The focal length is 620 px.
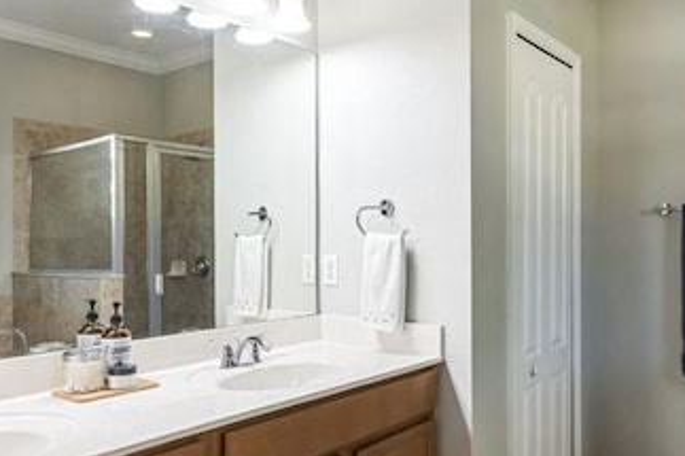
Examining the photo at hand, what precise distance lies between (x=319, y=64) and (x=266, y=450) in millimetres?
1480

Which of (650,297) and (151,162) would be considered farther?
(650,297)

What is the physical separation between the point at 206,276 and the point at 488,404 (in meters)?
1.04

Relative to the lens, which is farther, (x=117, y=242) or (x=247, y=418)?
(x=117, y=242)

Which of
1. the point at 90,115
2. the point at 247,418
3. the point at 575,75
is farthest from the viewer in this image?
the point at 575,75

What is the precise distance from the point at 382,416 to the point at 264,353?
0.51 meters

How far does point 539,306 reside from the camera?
239 cm

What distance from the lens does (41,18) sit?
1723 mm

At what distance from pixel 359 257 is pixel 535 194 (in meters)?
0.73

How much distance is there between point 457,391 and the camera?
6.54 ft

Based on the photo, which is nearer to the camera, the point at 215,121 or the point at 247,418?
the point at 247,418

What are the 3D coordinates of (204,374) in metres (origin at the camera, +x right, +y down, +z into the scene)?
(-0.40, 0.43, 1.84)

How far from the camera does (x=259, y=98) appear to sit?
2264 millimetres

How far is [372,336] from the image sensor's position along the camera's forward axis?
2.20m

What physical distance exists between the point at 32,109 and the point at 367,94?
108 centimetres

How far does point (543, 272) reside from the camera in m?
2.42

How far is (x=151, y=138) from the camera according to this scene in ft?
6.50

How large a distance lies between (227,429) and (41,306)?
642mm

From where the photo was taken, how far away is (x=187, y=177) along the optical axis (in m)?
2.07

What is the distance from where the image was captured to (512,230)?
7.14 feet

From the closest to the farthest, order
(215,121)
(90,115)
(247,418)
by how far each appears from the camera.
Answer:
(247,418) → (90,115) → (215,121)

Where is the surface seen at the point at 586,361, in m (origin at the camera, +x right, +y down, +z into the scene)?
(1.13, 0.62, 2.80)

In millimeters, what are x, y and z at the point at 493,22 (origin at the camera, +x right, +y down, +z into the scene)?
(513, -695, 2075)
